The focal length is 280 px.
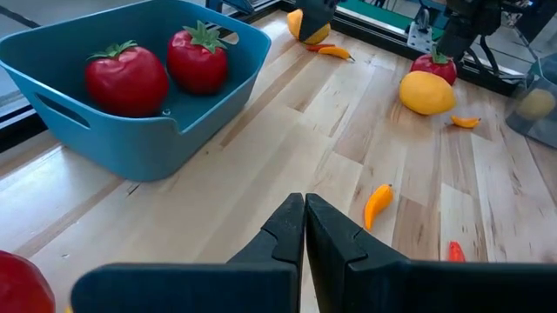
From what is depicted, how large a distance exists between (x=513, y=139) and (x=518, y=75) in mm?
231

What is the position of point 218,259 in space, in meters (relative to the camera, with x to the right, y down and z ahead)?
(-0.044, 0.073, 0.203)

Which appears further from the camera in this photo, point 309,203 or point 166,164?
point 166,164

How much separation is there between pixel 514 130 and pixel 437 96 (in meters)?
0.171

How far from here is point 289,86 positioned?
15.59 inches

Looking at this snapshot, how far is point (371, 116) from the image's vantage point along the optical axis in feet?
1.262

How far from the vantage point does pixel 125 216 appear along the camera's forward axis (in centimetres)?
21.1

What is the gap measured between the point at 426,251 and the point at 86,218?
0.904 ft

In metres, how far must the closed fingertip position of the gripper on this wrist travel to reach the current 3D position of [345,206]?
0.163

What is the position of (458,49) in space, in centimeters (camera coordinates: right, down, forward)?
(33.6, -20.6, 52.8)

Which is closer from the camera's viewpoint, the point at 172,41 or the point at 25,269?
the point at 25,269

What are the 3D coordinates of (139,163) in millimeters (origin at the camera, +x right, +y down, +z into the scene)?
(-104, 4, 208)

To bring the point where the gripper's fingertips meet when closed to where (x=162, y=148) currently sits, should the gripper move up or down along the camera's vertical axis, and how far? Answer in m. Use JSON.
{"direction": "up", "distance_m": 0.027}

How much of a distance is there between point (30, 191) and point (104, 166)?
0.051 meters

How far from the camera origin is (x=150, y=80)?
253 millimetres

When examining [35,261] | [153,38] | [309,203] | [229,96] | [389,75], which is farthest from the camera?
[389,75]

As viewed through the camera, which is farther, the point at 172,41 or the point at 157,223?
the point at 172,41

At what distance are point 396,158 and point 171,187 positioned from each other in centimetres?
24.8

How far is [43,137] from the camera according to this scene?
0.799 ft

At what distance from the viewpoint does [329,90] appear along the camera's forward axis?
1.352 feet

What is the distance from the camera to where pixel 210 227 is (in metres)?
0.220

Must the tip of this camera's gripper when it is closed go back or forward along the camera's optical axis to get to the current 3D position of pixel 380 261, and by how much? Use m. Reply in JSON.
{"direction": "back", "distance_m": 0.052}

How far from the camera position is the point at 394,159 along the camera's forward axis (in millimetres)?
329

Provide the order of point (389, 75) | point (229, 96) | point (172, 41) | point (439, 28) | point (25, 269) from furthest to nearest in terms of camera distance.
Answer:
1. point (439, 28)
2. point (389, 75)
3. point (172, 41)
4. point (229, 96)
5. point (25, 269)

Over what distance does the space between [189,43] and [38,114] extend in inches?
5.76

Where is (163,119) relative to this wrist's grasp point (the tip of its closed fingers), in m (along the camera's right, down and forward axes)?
(-0.085, -0.044, 0.069)

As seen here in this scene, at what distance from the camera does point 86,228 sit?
198 mm
